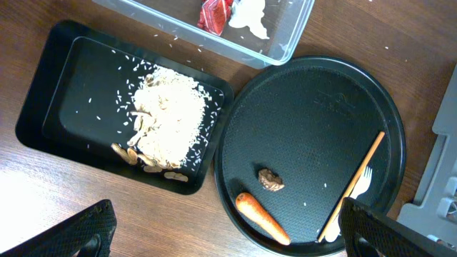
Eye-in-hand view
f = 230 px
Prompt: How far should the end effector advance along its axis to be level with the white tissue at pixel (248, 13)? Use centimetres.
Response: 36.0 centimetres

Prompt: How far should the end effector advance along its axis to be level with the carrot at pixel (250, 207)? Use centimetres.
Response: 22.1 centimetres

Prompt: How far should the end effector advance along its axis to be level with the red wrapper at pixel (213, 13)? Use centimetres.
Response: 34.7 centimetres

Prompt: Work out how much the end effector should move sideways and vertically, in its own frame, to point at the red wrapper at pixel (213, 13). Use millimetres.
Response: Left by 26 millimetres, then up by 76 millimetres

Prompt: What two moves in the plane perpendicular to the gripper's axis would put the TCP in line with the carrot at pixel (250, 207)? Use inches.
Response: Right by 1.4 inches, then down by 8.6 inches

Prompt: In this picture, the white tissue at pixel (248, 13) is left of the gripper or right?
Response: Right

